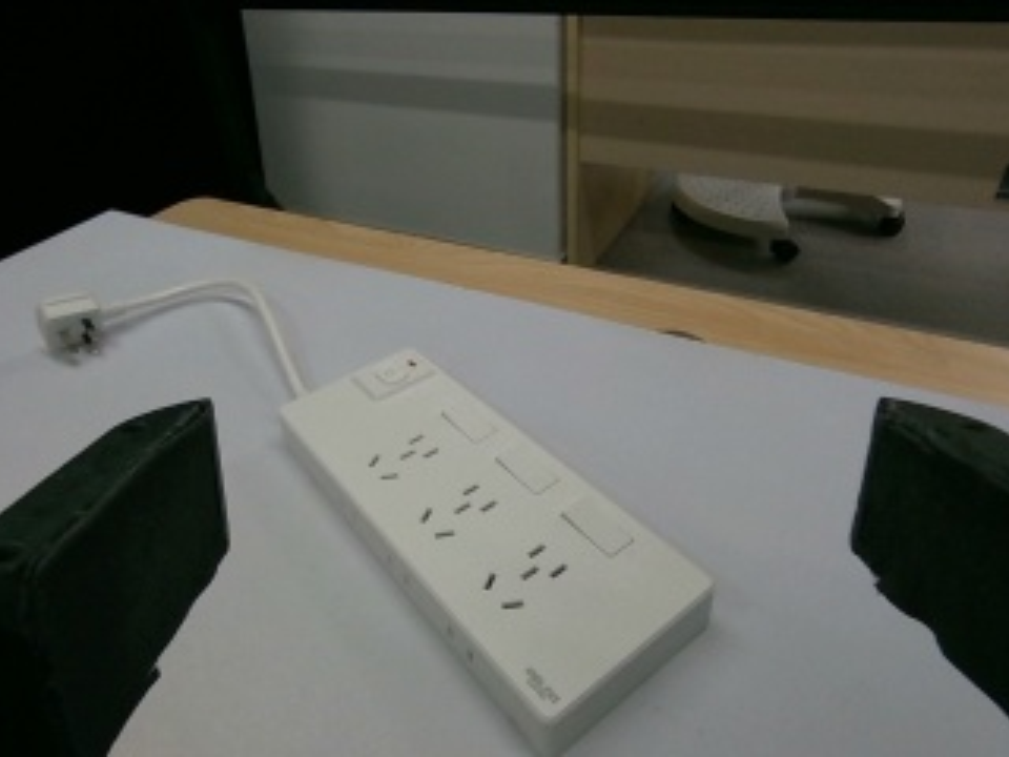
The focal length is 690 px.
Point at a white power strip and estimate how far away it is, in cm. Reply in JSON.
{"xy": [556, 591], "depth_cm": 25.6}
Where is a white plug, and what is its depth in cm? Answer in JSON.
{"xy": [67, 313], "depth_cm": 44.3}
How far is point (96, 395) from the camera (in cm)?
42.0
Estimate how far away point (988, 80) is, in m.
1.123
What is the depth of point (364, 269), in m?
0.533
